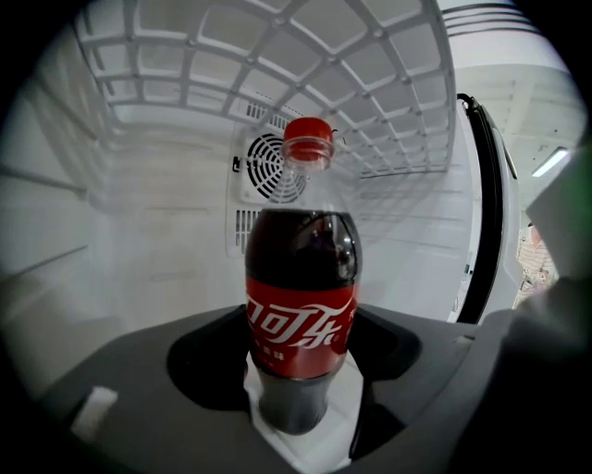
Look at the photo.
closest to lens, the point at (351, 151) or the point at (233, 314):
the point at (233, 314)
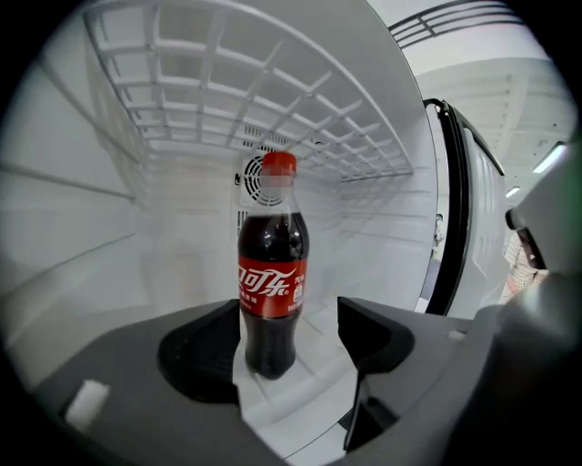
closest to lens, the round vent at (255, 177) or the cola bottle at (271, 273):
the cola bottle
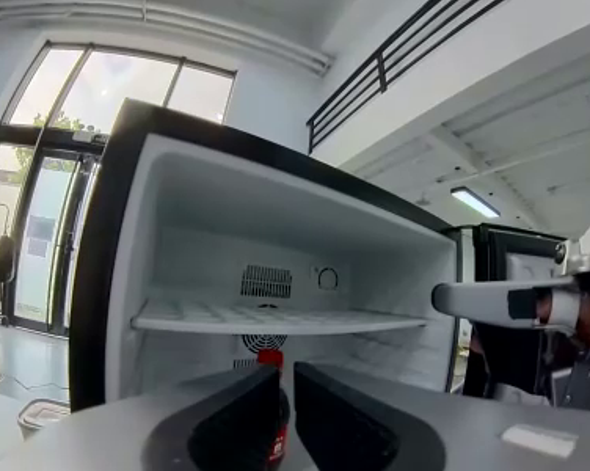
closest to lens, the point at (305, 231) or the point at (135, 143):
the point at (135, 143)
